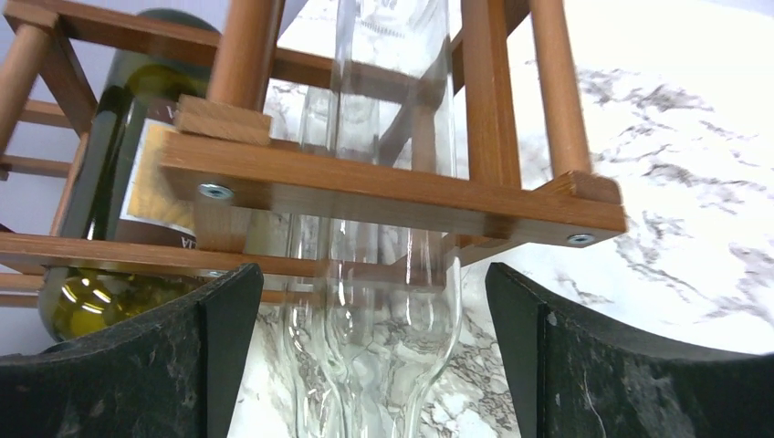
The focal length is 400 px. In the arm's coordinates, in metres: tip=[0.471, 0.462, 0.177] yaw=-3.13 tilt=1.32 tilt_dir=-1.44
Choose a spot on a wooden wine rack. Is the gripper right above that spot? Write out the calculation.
Wooden wine rack: at (501, 216)
Where the gripper would land: (375, 271)
Offset right in the picture ≈ 0.052 m
Offset up in the picture ≈ 0.000 m
Picture right, in the arm's axes = (cos(yaw), sin(yaw)) = (cos(-3.13), sin(-3.13)) = (-1.000, -0.012)
Picture up, in the arm's axes = (-sin(yaw), cos(yaw)) = (0.012, -1.000)
Move = offset right × picture right + offset up × picture up = 0.052 × (-1.000, -0.012) + 0.000 × (0.012, -1.000) = (-0.052, -0.001) m
New position = tip + move = (0.471, 0.462) + (-0.052, -0.001) = (0.419, 0.461) m
Distance to move = √((-0.052)² + (-0.001)²) = 0.052 m
Lined up (within 0.02 m)? 0.052 ≥ 0.02, so no
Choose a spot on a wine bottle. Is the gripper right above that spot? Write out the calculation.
Wine bottle: at (124, 209)
Where the gripper would land: (375, 271)
Offset right in the picture ≈ -0.134 m
Offset up in the picture ≈ 0.045 m
Picture right, in the arm's axes = (cos(yaw), sin(yaw)) = (cos(-3.13), sin(-3.13)) = (-1.000, -0.012)
Picture up, in the arm's axes = (-sin(yaw), cos(yaw)) = (0.012, -1.000)
Move = offset right × picture right + offset up × picture up = -0.134 × (-1.000, -0.012) + 0.045 × (0.012, -1.000) = (0.135, -0.043) m
New position = tip + move = (0.471, 0.462) + (0.135, -0.043) = (0.606, 0.419) m
Distance to move = √(0.135² + (-0.043)²) = 0.142 m
Lined up (within 0.02 m)? 0.142 ≥ 0.02, so no
